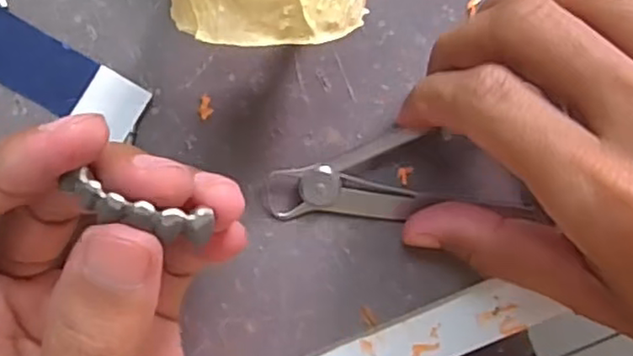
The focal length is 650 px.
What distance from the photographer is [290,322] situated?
21.3cm

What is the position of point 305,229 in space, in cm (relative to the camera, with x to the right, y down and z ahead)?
(-0.4, 1.6, 21.6)

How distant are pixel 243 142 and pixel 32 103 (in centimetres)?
6.8

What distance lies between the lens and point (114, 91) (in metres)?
0.205

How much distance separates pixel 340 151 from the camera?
21.7 centimetres

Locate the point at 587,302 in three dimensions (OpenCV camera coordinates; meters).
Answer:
(0.078, 0.035, 0.194)

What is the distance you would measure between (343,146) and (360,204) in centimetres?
2.0

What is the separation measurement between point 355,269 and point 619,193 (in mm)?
89

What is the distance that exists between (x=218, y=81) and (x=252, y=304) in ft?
0.239

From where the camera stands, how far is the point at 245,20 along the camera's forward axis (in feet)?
0.472

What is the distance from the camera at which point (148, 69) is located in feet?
0.688

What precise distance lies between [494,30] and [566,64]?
0.068ft

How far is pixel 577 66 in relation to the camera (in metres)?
0.165

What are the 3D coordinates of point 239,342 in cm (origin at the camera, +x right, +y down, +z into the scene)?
(-2.5, 5.2, 21.2)

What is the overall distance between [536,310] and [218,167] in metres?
0.118

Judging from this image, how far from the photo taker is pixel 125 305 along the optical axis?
13.4 centimetres

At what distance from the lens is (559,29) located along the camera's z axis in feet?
0.542

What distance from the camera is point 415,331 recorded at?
0.223 metres
